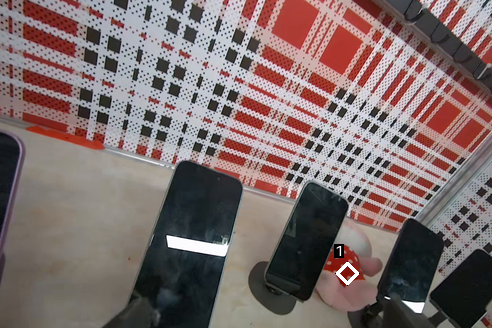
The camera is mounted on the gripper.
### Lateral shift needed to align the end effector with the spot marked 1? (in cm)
13.5 centimeters to the right.

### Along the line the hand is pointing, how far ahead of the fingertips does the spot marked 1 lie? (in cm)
Approx. 22.7 centimeters.

